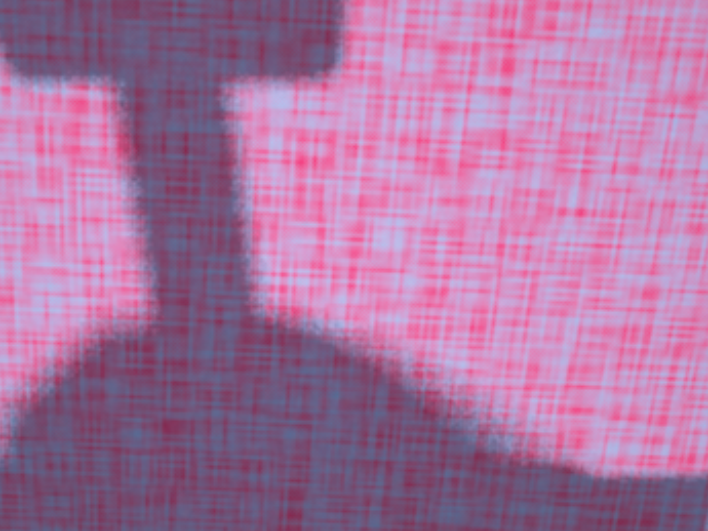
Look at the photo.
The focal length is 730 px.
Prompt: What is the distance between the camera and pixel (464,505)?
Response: 13.6 centimeters

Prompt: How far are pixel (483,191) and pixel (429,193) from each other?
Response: 0.9 centimeters

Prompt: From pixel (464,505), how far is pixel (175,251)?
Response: 7.0 centimeters

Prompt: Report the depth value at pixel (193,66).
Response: 11.4 centimeters

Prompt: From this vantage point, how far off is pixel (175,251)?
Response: 11.9 centimeters

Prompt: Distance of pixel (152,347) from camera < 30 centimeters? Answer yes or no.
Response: yes

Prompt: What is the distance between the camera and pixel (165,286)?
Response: 12.0 centimeters

